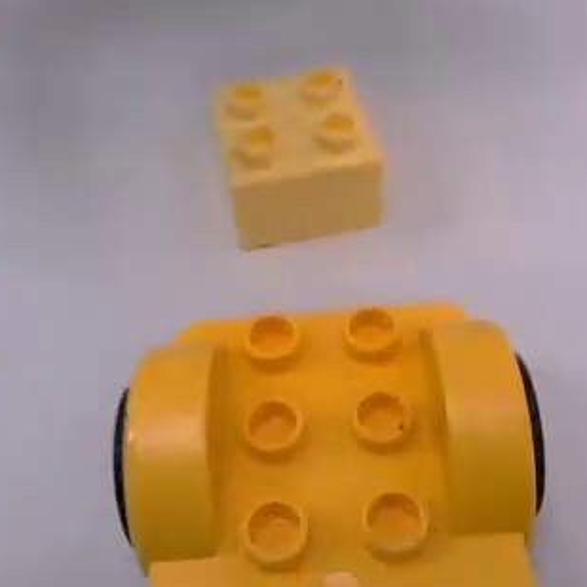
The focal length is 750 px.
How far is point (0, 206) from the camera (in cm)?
17.8
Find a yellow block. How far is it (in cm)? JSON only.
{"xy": [331, 479], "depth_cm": 10.8}
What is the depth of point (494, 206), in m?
0.17
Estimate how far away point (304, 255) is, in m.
0.16
